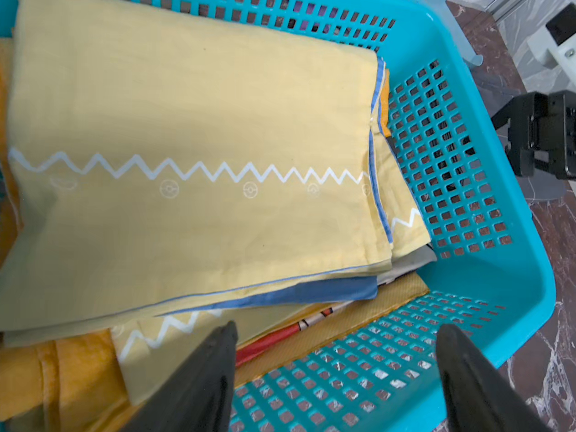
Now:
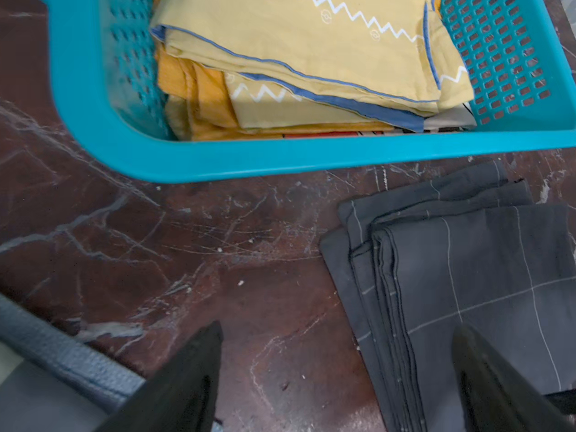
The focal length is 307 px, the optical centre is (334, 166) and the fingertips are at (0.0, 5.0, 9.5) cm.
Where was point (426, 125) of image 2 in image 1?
[380, 280]
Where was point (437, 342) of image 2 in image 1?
out of view
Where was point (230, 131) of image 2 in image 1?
[112, 417]
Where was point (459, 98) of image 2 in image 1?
[413, 244]
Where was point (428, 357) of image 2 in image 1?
out of view
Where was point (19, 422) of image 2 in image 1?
out of view
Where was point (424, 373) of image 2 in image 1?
out of view
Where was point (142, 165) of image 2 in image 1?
out of view
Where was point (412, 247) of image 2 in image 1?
out of view
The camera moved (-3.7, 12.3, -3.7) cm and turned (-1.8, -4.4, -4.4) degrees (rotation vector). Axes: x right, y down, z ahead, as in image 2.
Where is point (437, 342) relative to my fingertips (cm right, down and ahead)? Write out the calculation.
Match in image 1: out of view, so can't triangulate
Depth by eye ~ 23.6 cm
Right of the camera ~ 7.9 cm
Down from the camera ~ 12.7 cm
Offset = (right, down, depth) - fingertips = (7.9, 12.7, 23.6) - (0.0, 5.0, 9.5) = (7.9, 7.7, 14.1) cm
Would closing now pinch that exact spot? no
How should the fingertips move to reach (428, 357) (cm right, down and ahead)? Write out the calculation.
Match in image 1: out of view, so can't triangulate
Depth by eye ~ 22.8 cm
Right of the camera ~ 6.9 cm
Down from the camera ~ 13.3 cm
Offset = (right, down, depth) - fingertips = (6.9, 13.3, 22.8) - (0.0, 5.0, 9.5) = (6.9, 8.3, 13.3) cm
Would closing now pinch that exact spot? no
